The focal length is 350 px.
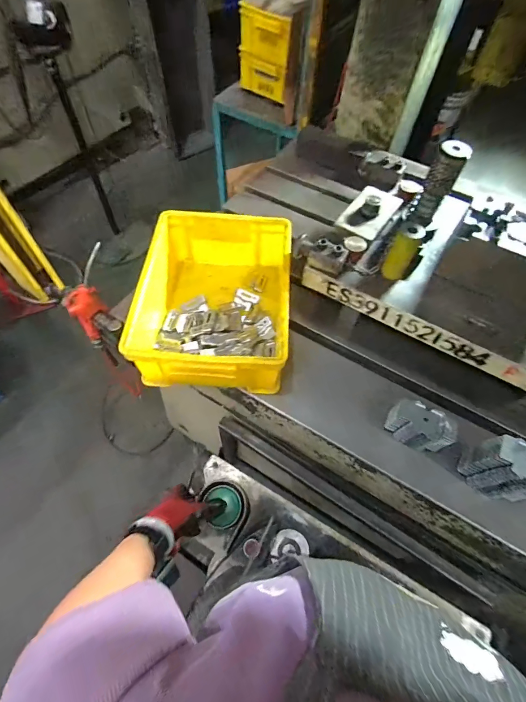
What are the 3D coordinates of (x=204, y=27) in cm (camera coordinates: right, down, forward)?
(-36.7, -201.9, 217.9)

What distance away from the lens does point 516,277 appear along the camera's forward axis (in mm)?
556

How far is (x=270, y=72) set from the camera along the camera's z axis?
1327 mm

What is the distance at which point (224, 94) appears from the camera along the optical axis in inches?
57.56

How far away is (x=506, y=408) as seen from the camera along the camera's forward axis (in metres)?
0.636

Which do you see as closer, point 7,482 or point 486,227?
point 486,227

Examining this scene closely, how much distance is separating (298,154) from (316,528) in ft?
3.234

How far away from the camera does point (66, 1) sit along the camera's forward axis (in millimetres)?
1930

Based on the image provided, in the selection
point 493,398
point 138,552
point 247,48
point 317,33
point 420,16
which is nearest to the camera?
point 138,552

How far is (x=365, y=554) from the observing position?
2.030ft

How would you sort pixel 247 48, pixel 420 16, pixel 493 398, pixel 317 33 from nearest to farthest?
pixel 493 398
pixel 420 16
pixel 317 33
pixel 247 48

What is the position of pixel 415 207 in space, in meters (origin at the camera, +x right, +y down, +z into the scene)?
(0.277, -0.262, 0.637)

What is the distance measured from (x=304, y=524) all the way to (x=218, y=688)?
50.5 centimetres

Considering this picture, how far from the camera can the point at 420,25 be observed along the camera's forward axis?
75.1 cm

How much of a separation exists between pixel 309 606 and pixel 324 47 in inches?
52.63

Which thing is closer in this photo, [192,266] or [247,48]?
[192,266]

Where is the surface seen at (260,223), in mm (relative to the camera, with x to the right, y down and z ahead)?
(-6, -261, 715)

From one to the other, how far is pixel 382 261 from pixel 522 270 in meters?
0.209

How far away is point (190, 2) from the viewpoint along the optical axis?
2.030 metres

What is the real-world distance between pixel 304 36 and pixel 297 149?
1.235 ft

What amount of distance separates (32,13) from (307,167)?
119.4 centimetres

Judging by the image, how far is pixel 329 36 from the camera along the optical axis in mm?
999

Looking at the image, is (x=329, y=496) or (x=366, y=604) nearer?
(x=366, y=604)
